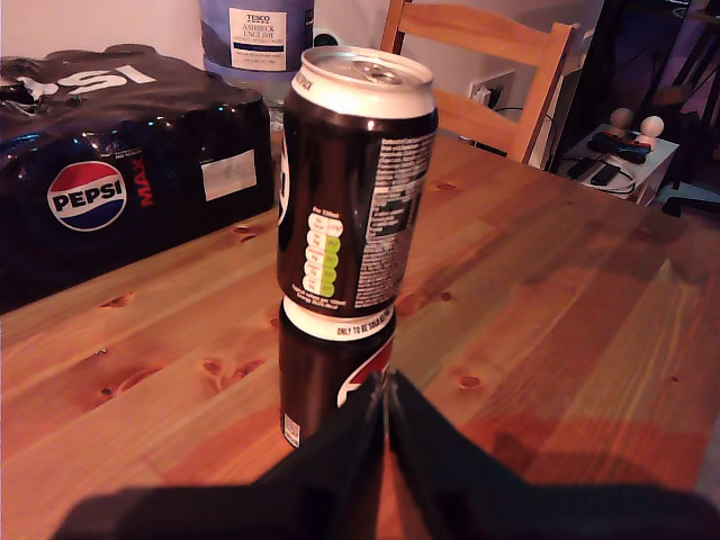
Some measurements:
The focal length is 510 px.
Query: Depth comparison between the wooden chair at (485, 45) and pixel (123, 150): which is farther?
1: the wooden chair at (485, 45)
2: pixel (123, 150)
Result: 1
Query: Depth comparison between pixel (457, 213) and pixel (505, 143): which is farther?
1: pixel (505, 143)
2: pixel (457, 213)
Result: 1
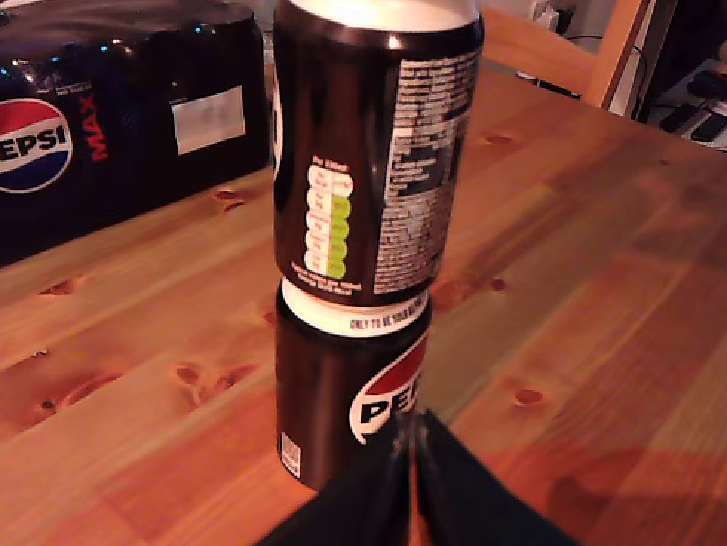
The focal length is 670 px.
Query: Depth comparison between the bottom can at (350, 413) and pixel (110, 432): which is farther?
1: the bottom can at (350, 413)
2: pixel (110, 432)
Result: 2
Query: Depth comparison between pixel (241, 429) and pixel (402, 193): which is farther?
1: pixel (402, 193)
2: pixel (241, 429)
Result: 2
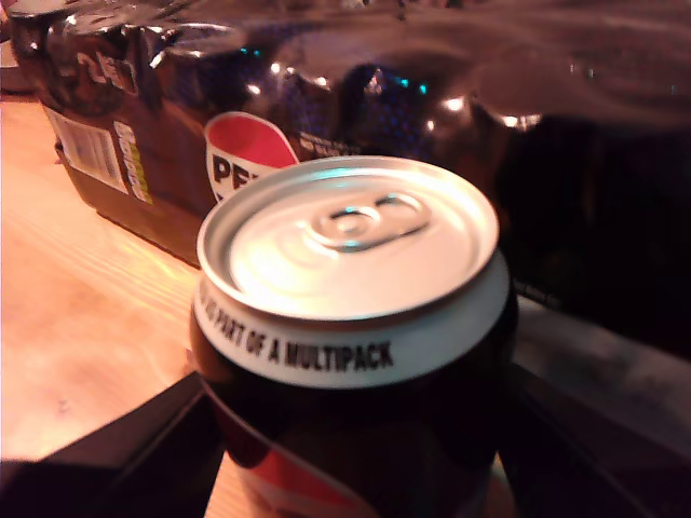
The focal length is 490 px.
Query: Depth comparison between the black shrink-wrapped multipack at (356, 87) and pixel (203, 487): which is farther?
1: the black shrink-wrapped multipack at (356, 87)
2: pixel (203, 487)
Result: 1
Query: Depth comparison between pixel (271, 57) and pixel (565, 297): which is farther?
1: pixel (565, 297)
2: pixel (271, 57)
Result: 2
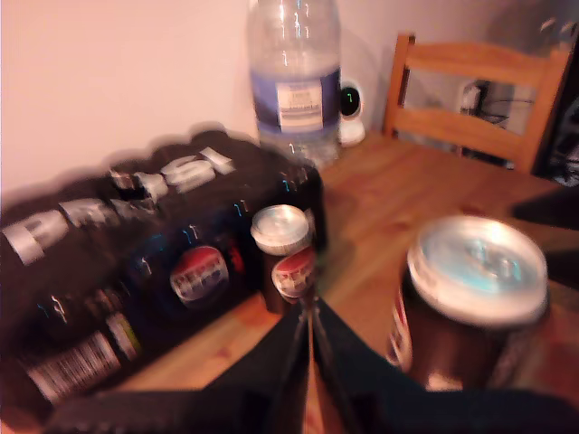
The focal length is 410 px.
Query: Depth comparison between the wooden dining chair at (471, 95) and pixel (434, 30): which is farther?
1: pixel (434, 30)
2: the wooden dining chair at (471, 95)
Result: 2
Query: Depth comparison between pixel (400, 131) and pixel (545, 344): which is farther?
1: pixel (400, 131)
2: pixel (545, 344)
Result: 1
